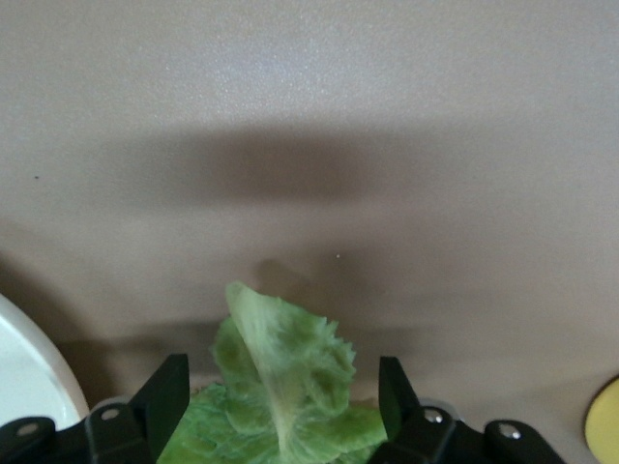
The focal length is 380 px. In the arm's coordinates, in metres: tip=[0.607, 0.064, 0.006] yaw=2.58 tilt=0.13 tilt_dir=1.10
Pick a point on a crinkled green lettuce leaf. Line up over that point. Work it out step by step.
Crinkled green lettuce leaf: at (280, 410)
Spot straight below the gripper: (287, 369)
Error right in the picture: about -0.002 m
Error up in the picture: about -0.012 m
Picture right, in the arm's axes = (cos(yaw), sin(yaw)) = (cos(2.58), sin(2.58)) = (-0.846, 0.533)
Picture up, in the arm's axes = (-sin(yaw), cos(yaw)) = (-0.533, -0.846)
Move = error right * picture right + error up * picture up = -0.002 * (-0.846, 0.533) + (-0.012) * (-0.533, -0.846) = (0.008, 0.009) m
Goal = tip + move = (0.607, 0.064) + (0.008, 0.009) = (0.615, 0.073) m
Distance to move = sqrt(0.008^2 + 0.009^2) = 0.012 m
Lined up before the move (within 0.02 m)? 0.012 < 0.02, so yes
